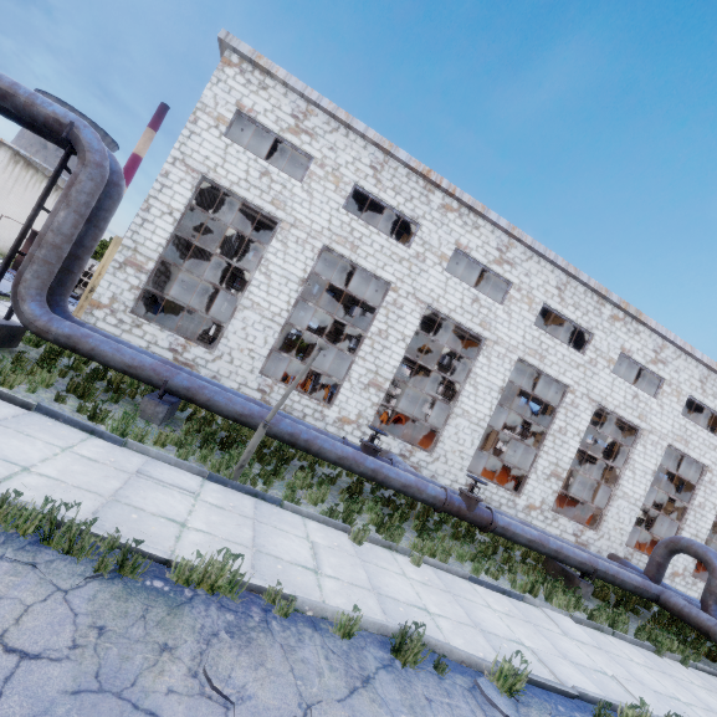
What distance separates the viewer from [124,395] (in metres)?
9.92

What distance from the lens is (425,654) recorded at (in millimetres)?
4978

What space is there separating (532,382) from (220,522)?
34.3 metres

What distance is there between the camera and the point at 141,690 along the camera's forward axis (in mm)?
2823

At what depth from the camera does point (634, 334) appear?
1761 centimetres

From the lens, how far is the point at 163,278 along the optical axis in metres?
17.5

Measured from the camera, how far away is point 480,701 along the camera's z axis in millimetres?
4534

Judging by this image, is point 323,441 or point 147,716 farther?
point 323,441

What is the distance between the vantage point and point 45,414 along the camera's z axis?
675cm

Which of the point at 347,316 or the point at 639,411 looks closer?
the point at 639,411

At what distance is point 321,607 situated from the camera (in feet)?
15.4

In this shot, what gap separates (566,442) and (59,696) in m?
18.1

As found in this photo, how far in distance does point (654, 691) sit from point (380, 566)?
5.84 metres

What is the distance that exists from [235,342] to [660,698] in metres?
13.6

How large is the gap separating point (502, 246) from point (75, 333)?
14.5 meters

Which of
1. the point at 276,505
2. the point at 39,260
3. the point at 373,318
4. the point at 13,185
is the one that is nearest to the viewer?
the point at 276,505

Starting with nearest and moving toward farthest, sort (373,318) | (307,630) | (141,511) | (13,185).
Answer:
(307,630) < (141,511) < (373,318) < (13,185)

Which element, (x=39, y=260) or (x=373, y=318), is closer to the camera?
(x=39, y=260)

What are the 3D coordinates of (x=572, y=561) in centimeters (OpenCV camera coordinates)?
(649, 614, 1178)

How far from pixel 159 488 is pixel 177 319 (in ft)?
67.1

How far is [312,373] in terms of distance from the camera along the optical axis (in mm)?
32650

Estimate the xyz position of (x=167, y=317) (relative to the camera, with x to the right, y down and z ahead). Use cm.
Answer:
(-1126, -240, 2369)

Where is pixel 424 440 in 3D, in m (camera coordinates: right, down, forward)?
(3.13, 3.88, 18.62)
